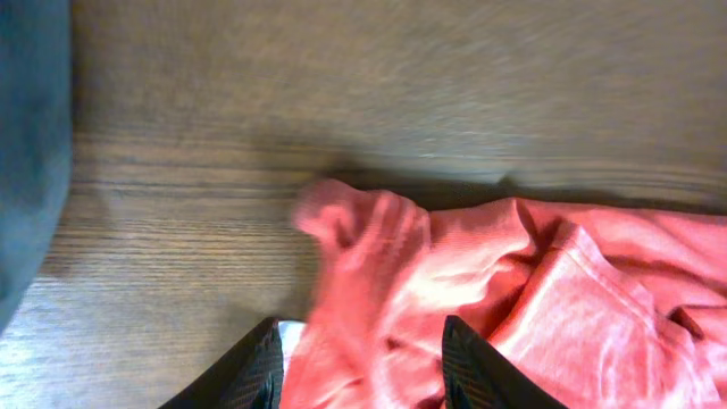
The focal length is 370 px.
The camera sees the spot at (167, 332) at a depth of 152 millimeters.
The range from the camera to the spot at (557, 103) is 183 millimeters.
In camera coordinates, the spot at (628, 210) has a depth of 217 millimeters.
The real-world distance between the spot at (557, 103) and the spot at (688, 283) is approximately 169 millimeters.
When the spot at (75, 264) and the spot at (578, 355) are compared by camera distance, the farther is the spot at (578, 355).
The spot at (688, 283) appears at a camera distance of 243 millimeters.
Measured point to point, the spot at (75, 264) and the spot at (134, 39) are 84 millimeters apart.
